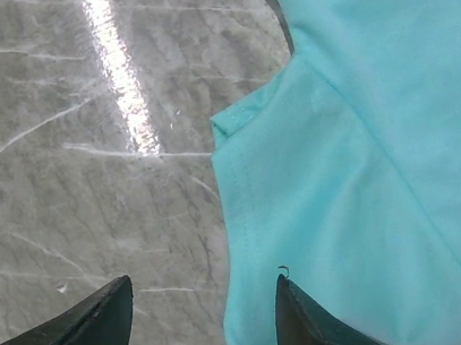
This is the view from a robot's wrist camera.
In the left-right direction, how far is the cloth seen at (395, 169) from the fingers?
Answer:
From here, 9.6cm to the right.
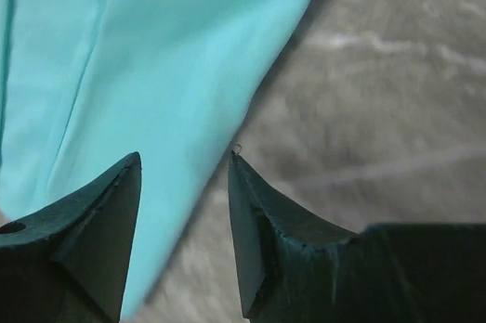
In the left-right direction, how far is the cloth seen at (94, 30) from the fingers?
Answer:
From here, 5.1cm to the left.
